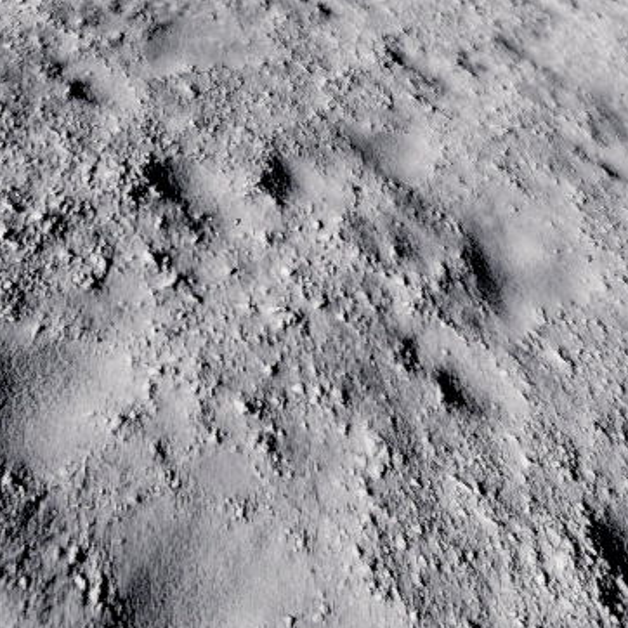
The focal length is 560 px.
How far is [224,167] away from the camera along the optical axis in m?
4.80

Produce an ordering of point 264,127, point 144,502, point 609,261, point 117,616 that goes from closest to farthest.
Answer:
point 117,616, point 144,502, point 264,127, point 609,261

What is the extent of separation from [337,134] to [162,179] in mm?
2068

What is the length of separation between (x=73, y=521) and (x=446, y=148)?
16.7 feet

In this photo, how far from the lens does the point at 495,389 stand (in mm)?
4299

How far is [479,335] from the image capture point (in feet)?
15.0

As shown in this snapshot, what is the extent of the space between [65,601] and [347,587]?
4.81ft

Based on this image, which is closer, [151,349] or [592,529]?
[151,349]

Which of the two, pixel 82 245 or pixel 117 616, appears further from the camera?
pixel 82 245

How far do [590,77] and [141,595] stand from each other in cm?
871

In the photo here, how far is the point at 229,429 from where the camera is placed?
3.38m

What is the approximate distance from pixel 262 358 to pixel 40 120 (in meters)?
2.87

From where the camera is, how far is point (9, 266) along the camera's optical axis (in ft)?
11.4

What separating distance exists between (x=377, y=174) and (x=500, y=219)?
1241 mm

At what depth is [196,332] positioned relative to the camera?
12.1 feet

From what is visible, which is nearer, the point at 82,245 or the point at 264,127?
the point at 82,245

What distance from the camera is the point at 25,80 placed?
4644mm

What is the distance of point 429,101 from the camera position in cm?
665

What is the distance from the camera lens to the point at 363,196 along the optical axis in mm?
5174

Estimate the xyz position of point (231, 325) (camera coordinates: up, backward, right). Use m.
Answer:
(-0.07, -3.82, -0.59)

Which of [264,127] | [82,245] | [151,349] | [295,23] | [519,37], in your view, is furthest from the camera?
[519,37]

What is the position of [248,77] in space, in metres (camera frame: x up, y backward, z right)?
(2.57, -5.85, -0.73)

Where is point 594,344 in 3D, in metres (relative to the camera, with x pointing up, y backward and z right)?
(-0.23, -4.92, 2.21)
